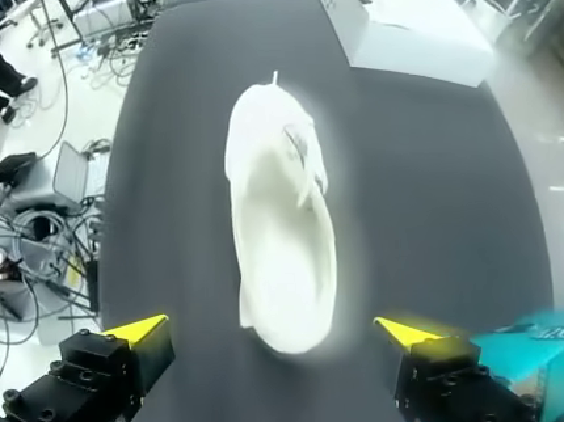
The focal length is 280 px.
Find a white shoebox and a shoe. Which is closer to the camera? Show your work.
White shoebox: at (402, 22), depth ≈ 29.3 cm
Shoe: at (283, 219), depth ≈ 22.2 cm
Comparison: 22.2 < 29.3
Closer to the camera: shoe
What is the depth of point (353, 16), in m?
0.329
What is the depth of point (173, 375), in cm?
25.8
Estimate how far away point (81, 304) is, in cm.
83.2
